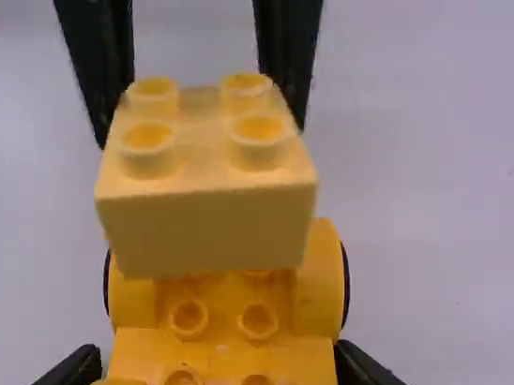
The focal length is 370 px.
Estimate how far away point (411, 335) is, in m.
0.108
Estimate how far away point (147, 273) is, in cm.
6.4
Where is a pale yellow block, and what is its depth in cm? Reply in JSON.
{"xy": [206, 185], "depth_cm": 5.4}
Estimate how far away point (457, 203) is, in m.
0.139
